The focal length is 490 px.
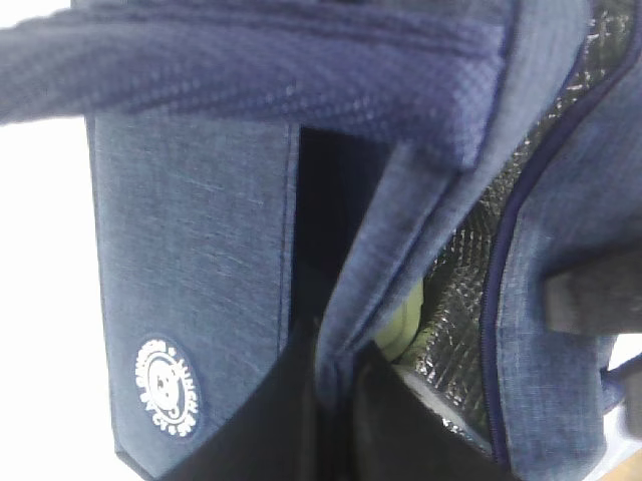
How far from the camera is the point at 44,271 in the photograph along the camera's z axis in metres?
0.220

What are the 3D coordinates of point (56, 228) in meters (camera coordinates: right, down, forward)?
(-0.117, 0.002, 0.219)

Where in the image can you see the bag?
[201, 230]

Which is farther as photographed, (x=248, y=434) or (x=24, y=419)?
(x=24, y=419)

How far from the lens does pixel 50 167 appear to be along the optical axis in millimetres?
214

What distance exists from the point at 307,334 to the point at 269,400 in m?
0.025

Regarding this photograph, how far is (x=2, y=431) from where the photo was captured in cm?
22.5

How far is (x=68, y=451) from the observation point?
24.1 centimetres

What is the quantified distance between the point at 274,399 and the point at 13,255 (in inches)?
7.15

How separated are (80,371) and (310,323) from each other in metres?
0.175

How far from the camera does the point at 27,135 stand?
20.7 centimetres

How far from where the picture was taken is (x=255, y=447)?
2.68 inches

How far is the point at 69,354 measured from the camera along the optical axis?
23.3 cm

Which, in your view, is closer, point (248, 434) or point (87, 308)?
point (248, 434)

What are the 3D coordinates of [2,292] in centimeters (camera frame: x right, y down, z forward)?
(-13.7, 2.9, 21.4)

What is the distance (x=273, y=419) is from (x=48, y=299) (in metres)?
0.187

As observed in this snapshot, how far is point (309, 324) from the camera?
0.364ft

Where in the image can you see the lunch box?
[405,322]
